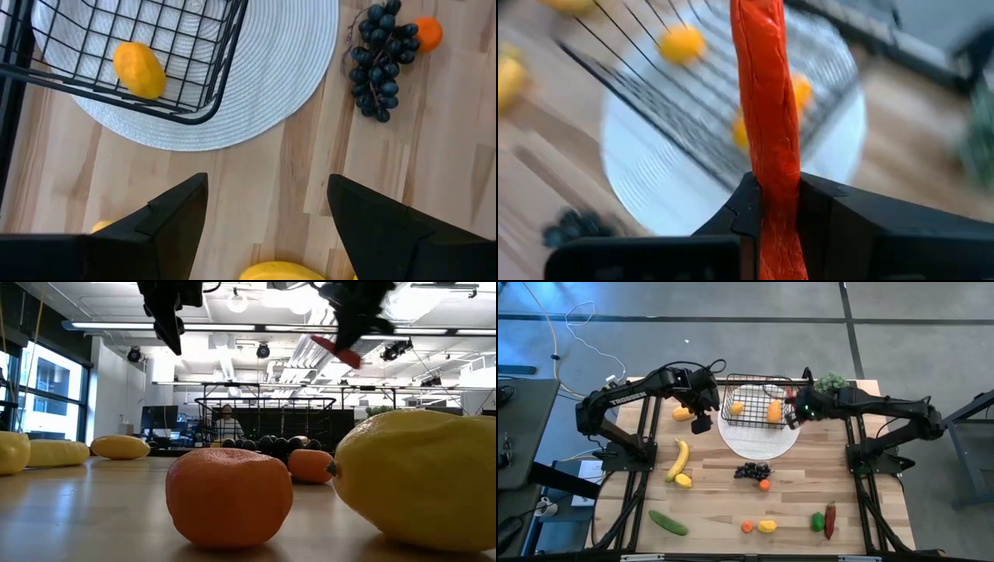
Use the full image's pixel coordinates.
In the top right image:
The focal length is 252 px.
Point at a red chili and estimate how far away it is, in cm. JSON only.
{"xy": [765, 93], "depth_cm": 8.4}
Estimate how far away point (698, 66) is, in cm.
37.2
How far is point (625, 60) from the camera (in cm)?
39.0
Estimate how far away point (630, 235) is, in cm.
31.7
